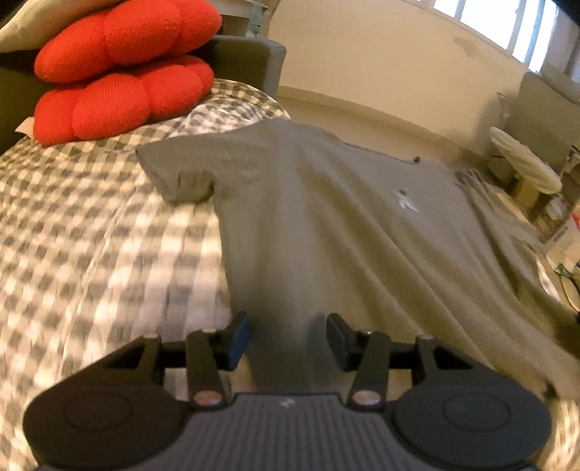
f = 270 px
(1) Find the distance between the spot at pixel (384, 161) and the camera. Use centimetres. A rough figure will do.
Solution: 35 cm
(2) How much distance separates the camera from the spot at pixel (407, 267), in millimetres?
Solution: 203 mm
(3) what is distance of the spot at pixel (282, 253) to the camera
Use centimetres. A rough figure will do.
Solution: 20 cm
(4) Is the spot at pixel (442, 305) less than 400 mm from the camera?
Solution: yes
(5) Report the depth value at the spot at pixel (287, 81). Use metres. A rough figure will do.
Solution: 1.63 m
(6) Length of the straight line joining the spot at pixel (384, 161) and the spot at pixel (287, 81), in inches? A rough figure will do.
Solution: 66 in
